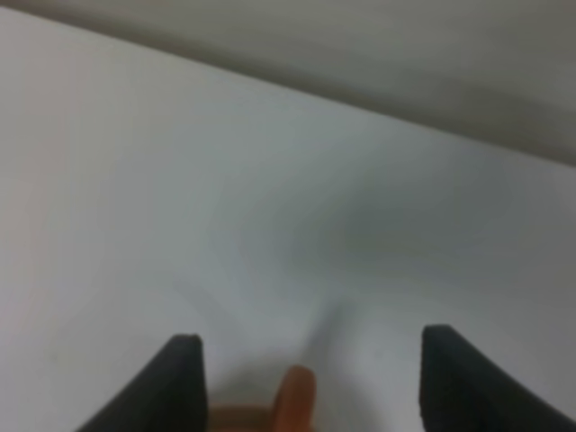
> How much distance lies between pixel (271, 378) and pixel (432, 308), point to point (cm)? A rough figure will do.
8
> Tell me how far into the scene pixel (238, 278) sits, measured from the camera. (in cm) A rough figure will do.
25
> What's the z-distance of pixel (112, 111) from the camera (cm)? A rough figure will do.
26
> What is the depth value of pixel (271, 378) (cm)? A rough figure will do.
23
